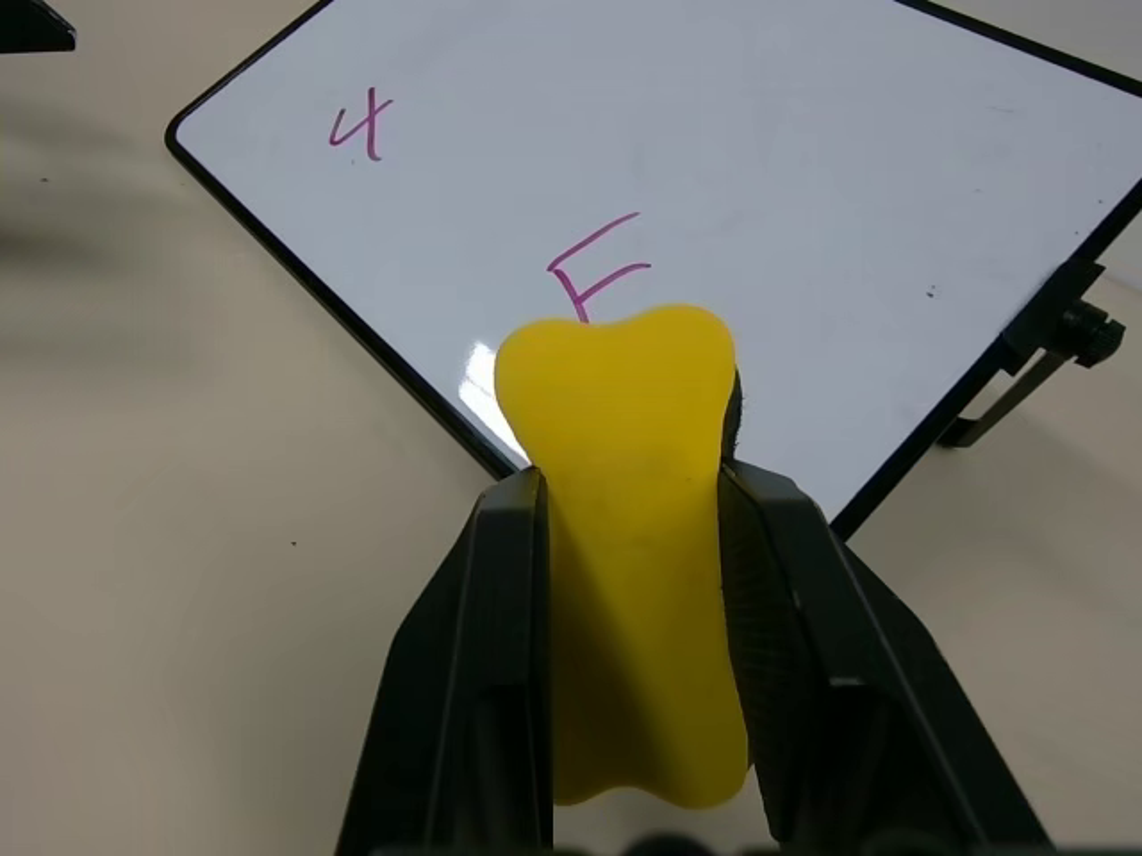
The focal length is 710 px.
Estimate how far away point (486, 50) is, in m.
0.255
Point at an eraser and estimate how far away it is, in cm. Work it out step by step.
Location: (623, 537)
Edges: (609, 325), (663, 798)
Apparent size = √((663 − 609)² + (798 − 325)²) = 476 px
Actual size ≈ 6.4 cm
Depth = focal length × actual size / apparent size = 710 × 6.4 / 476 = 9.5 cm
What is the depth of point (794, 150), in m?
0.212
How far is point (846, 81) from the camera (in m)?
0.219
